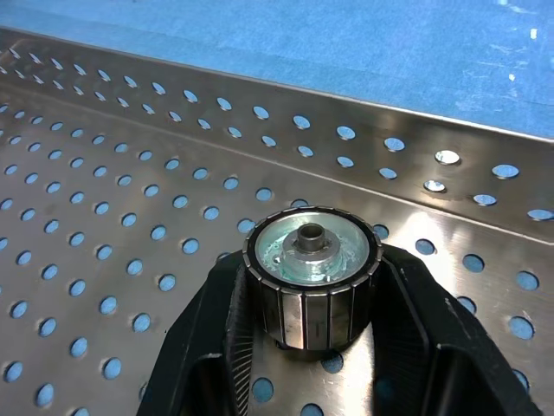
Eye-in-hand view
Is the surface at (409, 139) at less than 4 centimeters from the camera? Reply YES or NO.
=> NO
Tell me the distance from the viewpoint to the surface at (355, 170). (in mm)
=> 123
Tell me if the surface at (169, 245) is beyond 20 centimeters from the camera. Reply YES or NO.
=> NO
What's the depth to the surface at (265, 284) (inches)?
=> 3.2
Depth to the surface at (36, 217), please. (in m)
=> 0.147
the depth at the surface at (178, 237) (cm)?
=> 13.0
